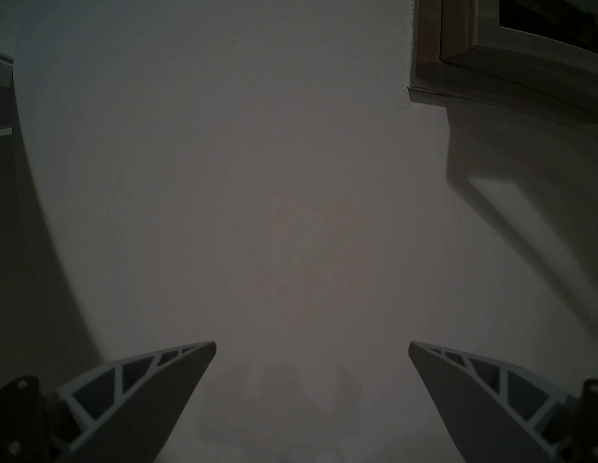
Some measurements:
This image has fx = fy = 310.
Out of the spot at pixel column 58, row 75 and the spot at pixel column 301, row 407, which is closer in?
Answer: spot at pixel column 58, row 75
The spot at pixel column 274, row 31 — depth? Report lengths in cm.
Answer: 20.5
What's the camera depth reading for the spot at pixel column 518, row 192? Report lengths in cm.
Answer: 28.5
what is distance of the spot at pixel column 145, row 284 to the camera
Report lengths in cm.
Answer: 21.5
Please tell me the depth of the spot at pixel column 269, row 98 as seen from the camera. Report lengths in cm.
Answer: 21.3
